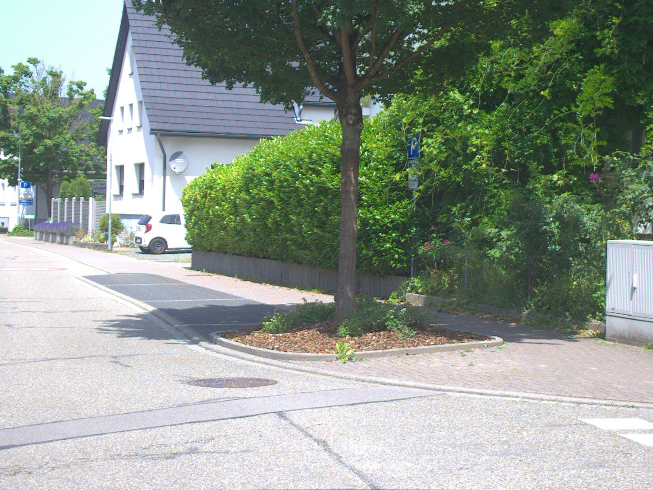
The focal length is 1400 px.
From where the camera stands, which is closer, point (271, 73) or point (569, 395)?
point (569, 395)

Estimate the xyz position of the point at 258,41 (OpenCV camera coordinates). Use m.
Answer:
(-0.79, -2.37, 16.37)

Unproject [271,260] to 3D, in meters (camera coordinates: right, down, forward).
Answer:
(-1.25, 0.34, 31.98)

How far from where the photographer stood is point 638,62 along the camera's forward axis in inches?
797

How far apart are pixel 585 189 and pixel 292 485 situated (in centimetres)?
1446

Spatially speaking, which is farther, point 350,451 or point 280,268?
point 280,268

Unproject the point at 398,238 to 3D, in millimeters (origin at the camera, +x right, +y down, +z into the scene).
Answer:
(1205, -112, 23373)

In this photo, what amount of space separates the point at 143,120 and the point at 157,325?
128 feet

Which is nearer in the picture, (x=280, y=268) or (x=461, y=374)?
(x=461, y=374)

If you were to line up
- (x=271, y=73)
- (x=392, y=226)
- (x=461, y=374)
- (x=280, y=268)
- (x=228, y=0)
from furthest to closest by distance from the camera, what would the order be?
(x=280, y=268) → (x=392, y=226) → (x=271, y=73) → (x=228, y=0) → (x=461, y=374)

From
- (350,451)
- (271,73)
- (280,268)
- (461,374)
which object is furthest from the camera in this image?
(280,268)

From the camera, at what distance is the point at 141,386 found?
39.4 ft

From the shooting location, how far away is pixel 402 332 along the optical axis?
50.7 feet

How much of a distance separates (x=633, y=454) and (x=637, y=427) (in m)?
1.31

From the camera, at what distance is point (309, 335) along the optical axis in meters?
15.4

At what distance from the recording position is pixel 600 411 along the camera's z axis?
11.2 meters

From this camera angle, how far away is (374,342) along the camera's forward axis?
1476 centimetres

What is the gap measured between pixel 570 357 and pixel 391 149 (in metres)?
9.81

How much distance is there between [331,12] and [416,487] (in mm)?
9171

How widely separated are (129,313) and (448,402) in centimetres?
1022

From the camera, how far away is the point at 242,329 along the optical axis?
16.6 meters

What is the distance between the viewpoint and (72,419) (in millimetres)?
10368

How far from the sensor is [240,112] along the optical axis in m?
52.9
